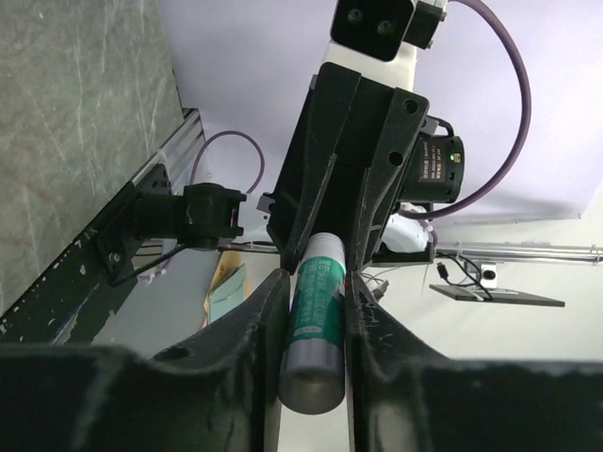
Question: How far off is the point at (488, 325) from the point at (565, 204)? Answer in m. Digits only.
Answer: 0.568

Question: How far off is the point at (336, 376) from the point at (566, 314)? Answer in m. Digits only.
Answer: 1.419

Question: How far off is the point at (366, 103) from the point at (343, 138)? Answer in m. Digits only.
Answer: 0.026

Question: Is it the case that the point at (195, 408) is closer to the camera than the point at (566, 314)?
Answer: yes

Question: farther from camera: the point at (488, 325) than the point at (343, 138)?
Answer: yes

